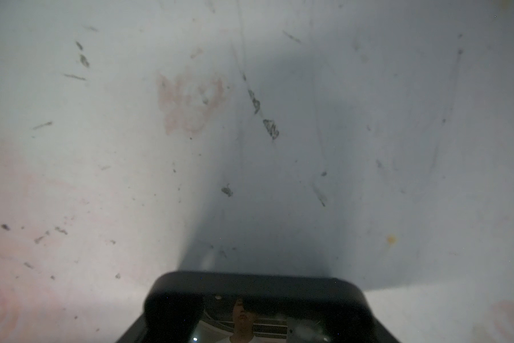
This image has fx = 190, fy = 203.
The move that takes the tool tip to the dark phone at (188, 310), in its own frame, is 3 centimetres left, 0 centimetres down and 1 centimetre back.
